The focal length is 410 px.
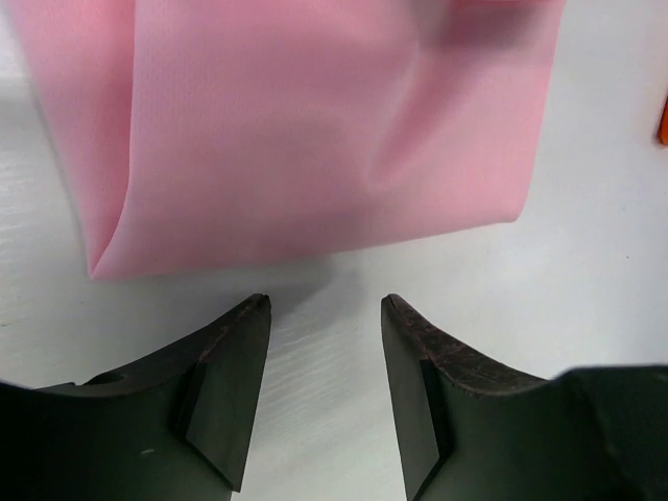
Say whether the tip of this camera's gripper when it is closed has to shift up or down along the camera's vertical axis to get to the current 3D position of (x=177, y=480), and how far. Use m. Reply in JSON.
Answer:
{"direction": "down", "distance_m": 0.027}

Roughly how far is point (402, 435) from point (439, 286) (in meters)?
0.099

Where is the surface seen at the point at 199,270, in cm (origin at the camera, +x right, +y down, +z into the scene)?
(-4.5, 0.5, 13.5)

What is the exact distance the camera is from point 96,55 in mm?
105

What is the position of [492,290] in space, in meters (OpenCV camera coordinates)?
(0.085, 0.019, 0.223)

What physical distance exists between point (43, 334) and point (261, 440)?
0.090 m

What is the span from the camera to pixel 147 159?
0.380 feet

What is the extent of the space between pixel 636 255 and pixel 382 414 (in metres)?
0.249

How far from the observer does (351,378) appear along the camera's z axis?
0.183 m

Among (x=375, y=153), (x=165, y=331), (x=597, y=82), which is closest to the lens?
(x=165, y=331)

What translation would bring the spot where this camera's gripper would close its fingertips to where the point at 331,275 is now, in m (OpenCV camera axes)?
(0.004, -0.009, 0.014)

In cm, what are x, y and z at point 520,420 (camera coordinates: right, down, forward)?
(2.1, 1.9, 4.6)

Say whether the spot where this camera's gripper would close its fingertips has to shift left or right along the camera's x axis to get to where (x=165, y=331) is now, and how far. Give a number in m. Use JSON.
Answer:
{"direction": "left", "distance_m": 0.051}

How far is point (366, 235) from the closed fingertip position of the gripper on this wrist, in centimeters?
3.5

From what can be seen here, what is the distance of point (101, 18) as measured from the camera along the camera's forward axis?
0.103 meters

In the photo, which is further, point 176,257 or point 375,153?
point 375,153

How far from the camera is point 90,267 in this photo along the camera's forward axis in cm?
11.7

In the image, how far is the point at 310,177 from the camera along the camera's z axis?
0.143 metres

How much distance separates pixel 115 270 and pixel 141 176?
29 mm

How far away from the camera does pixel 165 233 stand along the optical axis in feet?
0.405

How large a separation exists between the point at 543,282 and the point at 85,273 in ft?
0.784

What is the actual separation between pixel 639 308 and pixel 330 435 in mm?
301

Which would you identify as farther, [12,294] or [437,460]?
[12,294]

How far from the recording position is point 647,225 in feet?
1.017

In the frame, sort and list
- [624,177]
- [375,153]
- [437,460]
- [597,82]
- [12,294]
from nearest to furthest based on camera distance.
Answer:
[437,460], [12,294], [375,153], [597,82], [624,177]

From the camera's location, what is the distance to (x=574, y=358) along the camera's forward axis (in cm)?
29.5
